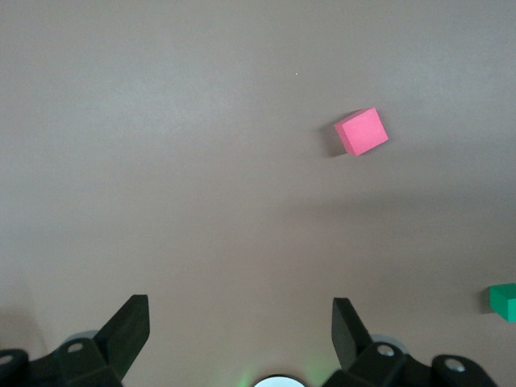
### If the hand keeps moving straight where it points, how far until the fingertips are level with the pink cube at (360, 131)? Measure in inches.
14.3

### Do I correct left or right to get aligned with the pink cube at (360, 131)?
right

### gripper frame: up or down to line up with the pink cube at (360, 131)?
up

